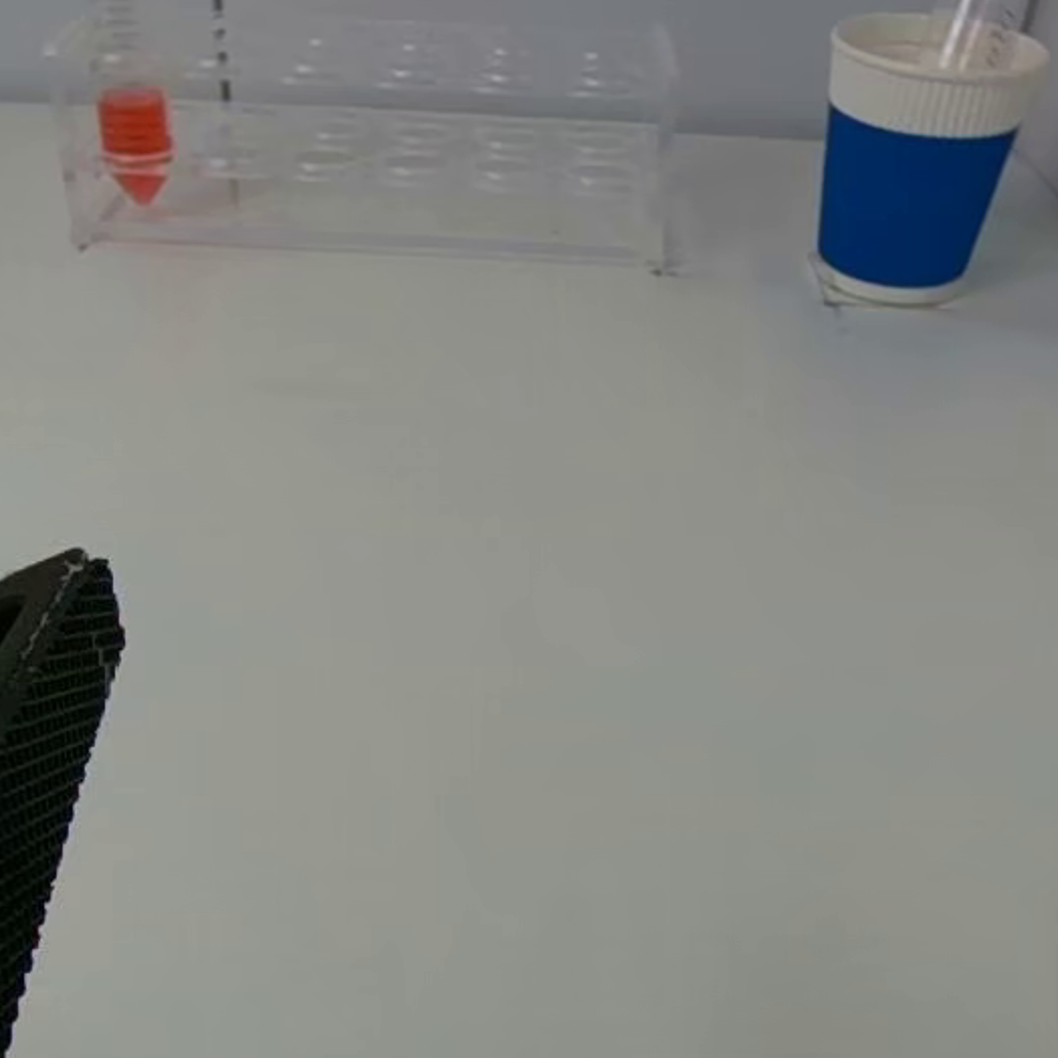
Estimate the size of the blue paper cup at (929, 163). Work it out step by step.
True span ~ 10.9 cm
Endpoints: (918, 304), (942, 16)
Apparent span = sqrt((942 - 918)**2 + (304 - 16)**2) = 289 px
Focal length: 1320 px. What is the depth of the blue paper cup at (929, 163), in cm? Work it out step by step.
Distance from the camera = focal length * true span / apparent span = 1320 * 10.9 / 289 = 49.8 cm
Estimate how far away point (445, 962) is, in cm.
26.3
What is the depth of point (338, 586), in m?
0.357
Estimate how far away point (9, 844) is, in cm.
10.0
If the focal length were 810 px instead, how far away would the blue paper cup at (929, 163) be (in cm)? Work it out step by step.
Distance from the camera = focal length * true span / apparent span = 810 * 10.9 / 289 = 30.6 cm
